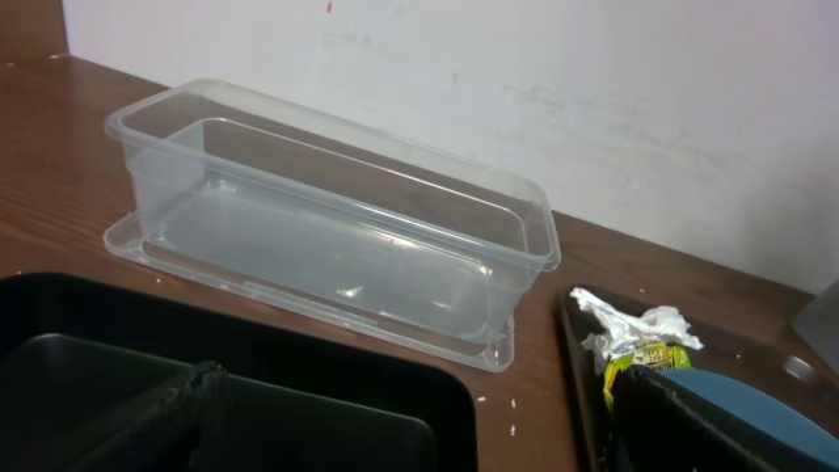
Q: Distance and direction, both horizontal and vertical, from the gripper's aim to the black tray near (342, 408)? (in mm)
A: left by 49, down by 140
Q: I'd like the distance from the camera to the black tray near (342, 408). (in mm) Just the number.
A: 264
